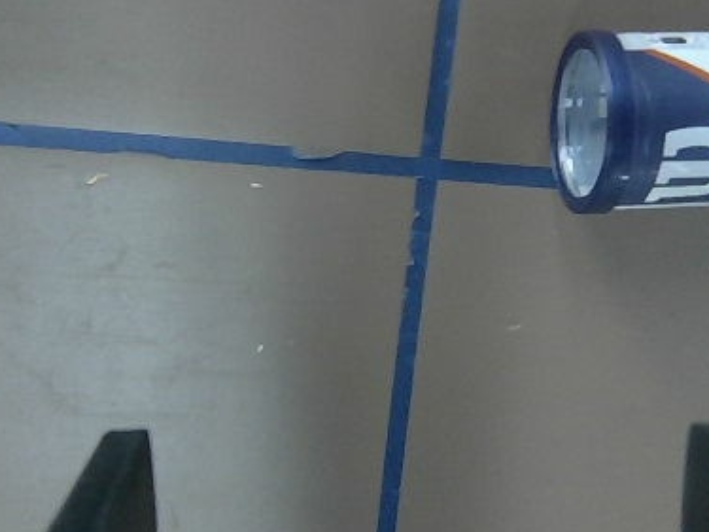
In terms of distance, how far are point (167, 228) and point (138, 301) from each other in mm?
38

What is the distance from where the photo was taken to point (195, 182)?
40.4 centimetres

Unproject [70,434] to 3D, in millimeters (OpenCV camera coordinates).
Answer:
(-136, 80, 426)

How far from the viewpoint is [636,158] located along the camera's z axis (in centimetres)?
34.0

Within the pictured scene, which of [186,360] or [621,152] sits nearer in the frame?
[621,152]

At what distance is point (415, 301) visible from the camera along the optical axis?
424mm

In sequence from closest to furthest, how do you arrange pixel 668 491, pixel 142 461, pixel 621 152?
pixel 142 461 < pixel 621 152 < pixel 668 491

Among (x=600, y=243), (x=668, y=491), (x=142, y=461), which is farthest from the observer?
(x=668, y=491)

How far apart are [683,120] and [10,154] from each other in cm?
28.7

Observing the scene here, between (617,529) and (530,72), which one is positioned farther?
(617,529)

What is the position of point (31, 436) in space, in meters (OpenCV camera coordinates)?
(-0.154, 0.081, 0.424)

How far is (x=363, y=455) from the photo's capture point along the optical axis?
1.440 ft

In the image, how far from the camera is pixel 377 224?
415 millimetres

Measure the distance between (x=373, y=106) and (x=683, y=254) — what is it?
0.549 ft

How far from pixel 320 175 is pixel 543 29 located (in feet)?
0.40

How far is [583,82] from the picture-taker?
1.261 feet

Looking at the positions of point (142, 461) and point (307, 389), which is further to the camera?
point (307, 389)

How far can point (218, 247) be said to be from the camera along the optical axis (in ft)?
1.35

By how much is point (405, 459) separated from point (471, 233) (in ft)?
0.38

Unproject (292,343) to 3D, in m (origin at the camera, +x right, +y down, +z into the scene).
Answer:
(-0.030, 0.037, 0.424)

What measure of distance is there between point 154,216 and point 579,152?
0.636 feet

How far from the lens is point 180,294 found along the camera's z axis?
41.5 centimetres

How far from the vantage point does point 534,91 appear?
1.336 feet
